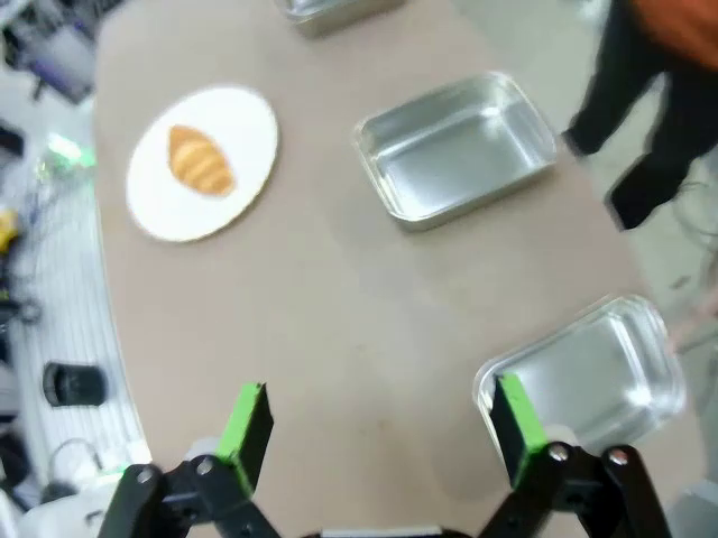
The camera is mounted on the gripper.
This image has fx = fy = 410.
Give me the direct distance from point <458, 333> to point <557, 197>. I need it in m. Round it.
Close to 0.18 m.
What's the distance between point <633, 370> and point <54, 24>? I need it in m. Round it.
~2.44 m
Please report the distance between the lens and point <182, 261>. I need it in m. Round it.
0.46 m.
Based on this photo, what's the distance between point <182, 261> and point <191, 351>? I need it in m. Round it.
Just about 0.11 m.
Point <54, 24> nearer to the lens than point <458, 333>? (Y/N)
N
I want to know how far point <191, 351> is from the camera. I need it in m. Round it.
I'd estimate 0.43 m.
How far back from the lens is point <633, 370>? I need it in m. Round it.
I'd say 0.33 m.
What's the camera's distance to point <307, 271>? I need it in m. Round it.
The camera is 0.42 m from point <307, 271>.
